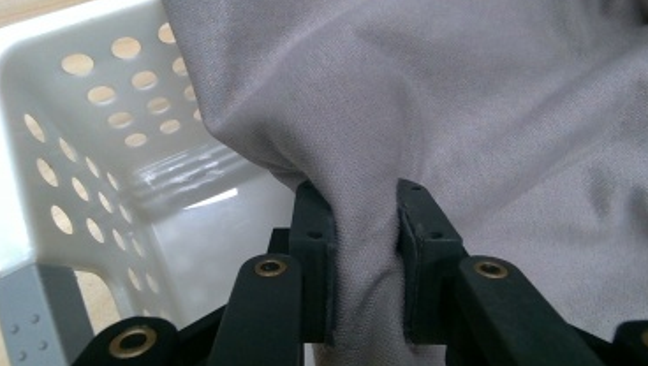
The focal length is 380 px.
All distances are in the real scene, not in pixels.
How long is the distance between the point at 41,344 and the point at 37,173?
45 millimetres

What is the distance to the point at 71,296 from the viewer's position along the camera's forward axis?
0.09 metres

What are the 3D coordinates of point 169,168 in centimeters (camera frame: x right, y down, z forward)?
(-7.2, -0.7, 17.7)

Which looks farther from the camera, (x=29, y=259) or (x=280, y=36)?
(x=280, y=36)

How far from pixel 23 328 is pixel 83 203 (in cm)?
4.7

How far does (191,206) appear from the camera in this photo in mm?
174

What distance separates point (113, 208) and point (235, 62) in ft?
0.27

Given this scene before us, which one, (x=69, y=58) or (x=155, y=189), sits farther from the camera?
(x=155, y=189)

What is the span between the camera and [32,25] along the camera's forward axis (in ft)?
0.35

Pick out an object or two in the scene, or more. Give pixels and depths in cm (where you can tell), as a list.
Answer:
- basket wall (34, 157): 10.2 cm
- grey garment (446, 113)

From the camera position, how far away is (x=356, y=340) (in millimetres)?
83

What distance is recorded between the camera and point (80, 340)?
0.278 feet

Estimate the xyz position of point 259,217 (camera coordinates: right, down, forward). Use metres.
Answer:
(-0.030, 0.016, 0.176)

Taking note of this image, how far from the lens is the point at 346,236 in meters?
0.09

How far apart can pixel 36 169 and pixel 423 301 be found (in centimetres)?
10.2

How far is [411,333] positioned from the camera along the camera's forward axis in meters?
0.08

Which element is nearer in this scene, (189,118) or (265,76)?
(265,76)

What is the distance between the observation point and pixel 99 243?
0.12 m
